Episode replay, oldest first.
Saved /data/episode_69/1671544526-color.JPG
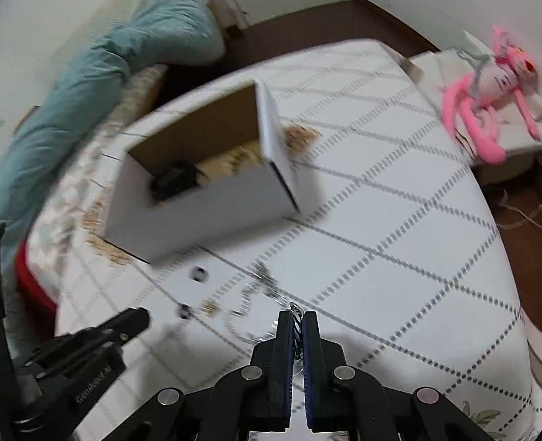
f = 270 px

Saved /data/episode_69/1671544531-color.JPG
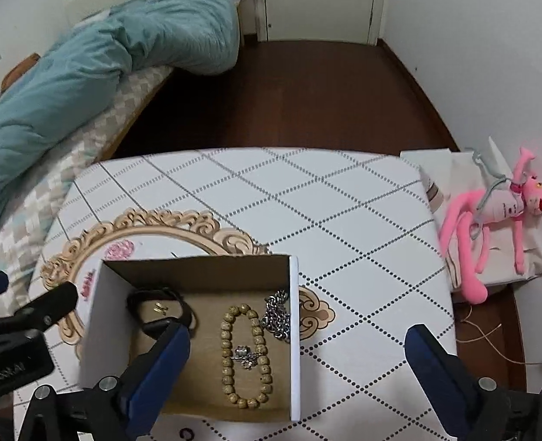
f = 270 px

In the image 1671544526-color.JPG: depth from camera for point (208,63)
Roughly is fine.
1158mm
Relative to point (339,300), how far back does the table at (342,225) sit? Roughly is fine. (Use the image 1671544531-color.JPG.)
47mm
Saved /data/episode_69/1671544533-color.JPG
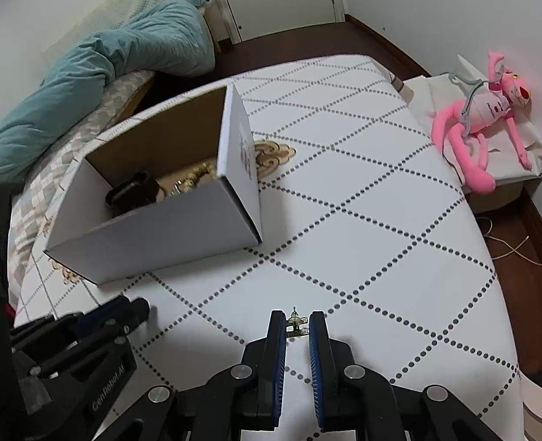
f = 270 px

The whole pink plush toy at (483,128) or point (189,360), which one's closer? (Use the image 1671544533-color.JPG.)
Point (189,360)
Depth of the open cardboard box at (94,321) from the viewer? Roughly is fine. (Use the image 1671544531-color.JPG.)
185mm
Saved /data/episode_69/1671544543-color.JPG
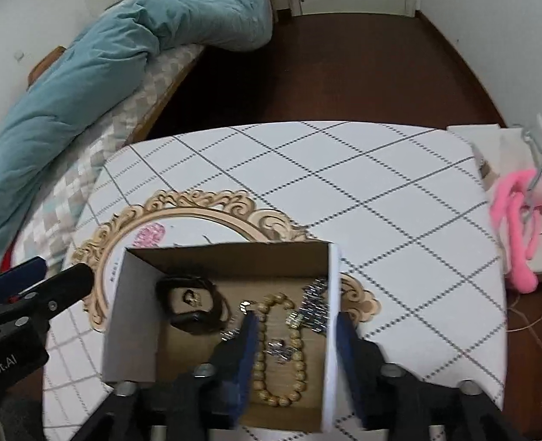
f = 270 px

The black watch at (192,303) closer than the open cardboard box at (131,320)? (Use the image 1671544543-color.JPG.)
No
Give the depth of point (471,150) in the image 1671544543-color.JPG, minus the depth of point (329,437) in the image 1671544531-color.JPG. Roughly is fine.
84mm
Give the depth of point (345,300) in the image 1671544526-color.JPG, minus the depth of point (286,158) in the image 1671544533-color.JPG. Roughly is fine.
-56mm
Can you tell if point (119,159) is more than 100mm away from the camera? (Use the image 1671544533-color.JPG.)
Yes
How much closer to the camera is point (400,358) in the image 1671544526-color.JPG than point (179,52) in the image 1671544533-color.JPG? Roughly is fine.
715mm
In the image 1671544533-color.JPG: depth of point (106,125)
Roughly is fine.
566mm
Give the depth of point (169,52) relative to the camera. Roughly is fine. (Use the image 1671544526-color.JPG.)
793mm
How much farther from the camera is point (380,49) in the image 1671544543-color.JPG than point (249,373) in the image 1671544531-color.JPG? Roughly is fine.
954mm
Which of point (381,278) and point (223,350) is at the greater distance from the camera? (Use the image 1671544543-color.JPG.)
Point (381,278)
